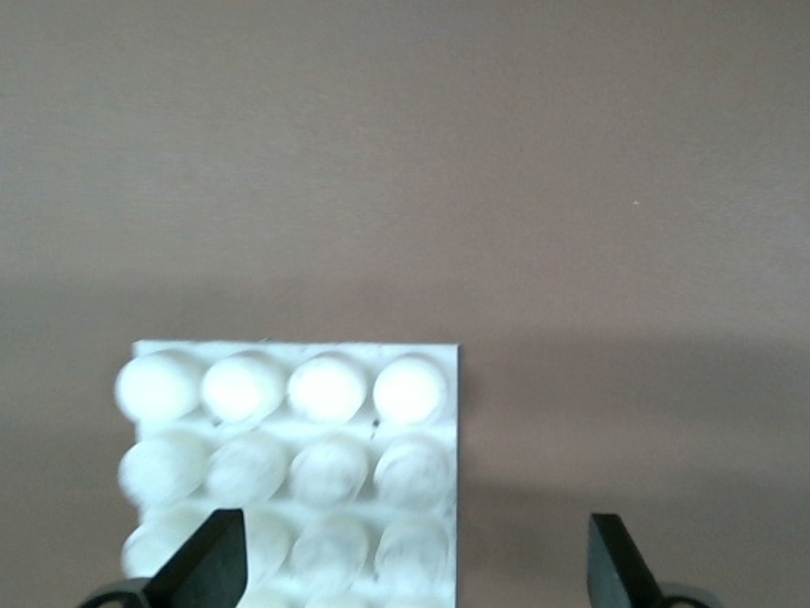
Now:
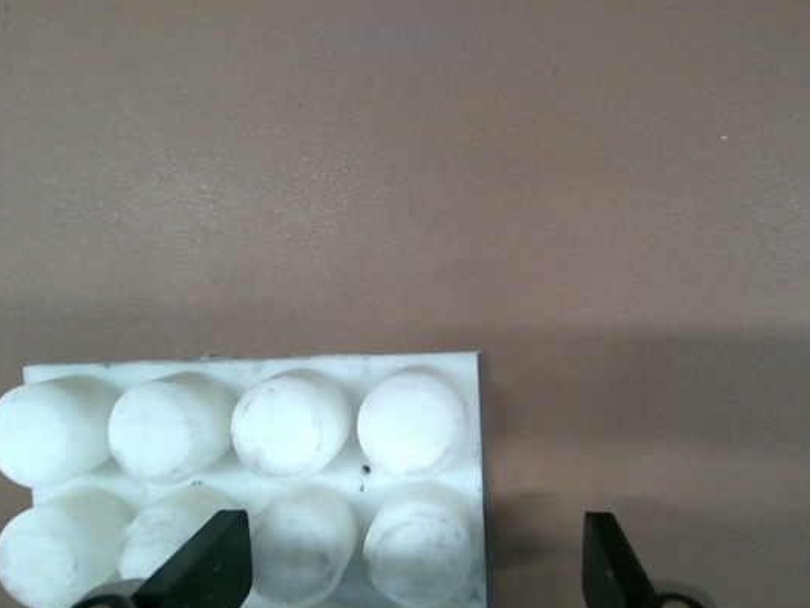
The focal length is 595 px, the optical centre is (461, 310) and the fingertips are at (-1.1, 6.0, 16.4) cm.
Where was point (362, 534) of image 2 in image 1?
[373, 466]
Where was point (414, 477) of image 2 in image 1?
[410, 427]
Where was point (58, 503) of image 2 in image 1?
[165, 436]
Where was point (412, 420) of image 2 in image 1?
[411, 389]
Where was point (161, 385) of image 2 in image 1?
[240, 359]
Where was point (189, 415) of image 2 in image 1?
[258, 381]
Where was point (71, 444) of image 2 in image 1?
[175, 397]
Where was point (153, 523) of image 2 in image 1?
[231, 452]
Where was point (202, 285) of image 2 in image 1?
[263, 288]
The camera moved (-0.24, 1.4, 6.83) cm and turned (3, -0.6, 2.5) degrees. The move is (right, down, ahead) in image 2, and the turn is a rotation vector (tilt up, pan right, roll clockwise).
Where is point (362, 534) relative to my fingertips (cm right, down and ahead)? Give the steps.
Match in image 1: (373, 466)
Lens distortion: small
Without the rotation = (373, 466) rotated by (-3, 0.6, -2.5) degrees = (386, 503)
Shift in y = 503 - 534 = -31 px
Pixels from centre = 503 - 310 = 193 px
Depth = (focal length · move down - pixels from centre · move ahead) / shift = (595 · 1.4 - 193 · 6.83) / (-31) = (833 - 1318.19) / (-31) = -485.19 / (-31) = 15.7 cm
Right of the camera = (x - centre x) · depth / focal length = (362 - 461) · 15.7 / 595 = -2.6 cm
Down from the camera = (y - centre y) · depth / focal length = (534 - 310) · 15.7 / 595 = 5.9 cm
From the fingertips = (right, down, depth) - fingertips = (-2.6, 5.9, 15.7) - (-1.1, 6.0, 16.4) = (-1.5, -0.1, -0.7) cm
Would closing now pinch that exact spot? yes
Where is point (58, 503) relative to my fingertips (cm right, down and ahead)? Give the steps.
Match in image 1: (165, 436)
Lens distortion: small
Without the rotation = (165, 436) rotated by (-3, 0.6, -2.5) degrees = (175, 481)
Shift in x = 175 - 58 = 117 px
Pixels from centre = 175 - 461 = -286 px
Depth = (focal length · move right - pixels from centre · move ahead) / shift = (595 · (-0.24) - (-286) · 6.83) / 117 = (-142.8 - (-1953.38)) / 117 = 1810.58 / 117 = 15.5 cm
Right of the camera = (x - centre x) · depth / focal length = (58 - 461) · 15.5 / 595 = -10.5 cm
Down from the camera = (y - centre y) · depth / focal length = (503 - 310) · 15.5 / 595 = 5.0 cm
From the fingertips = (right, down, depth) - fingertips = (-10.5, 5.0, 15.5) - (-1.1, 6.0, 16.4) = (-9.4, -1.0, -0.9) cm
Would closing now pinch that exact spot? no
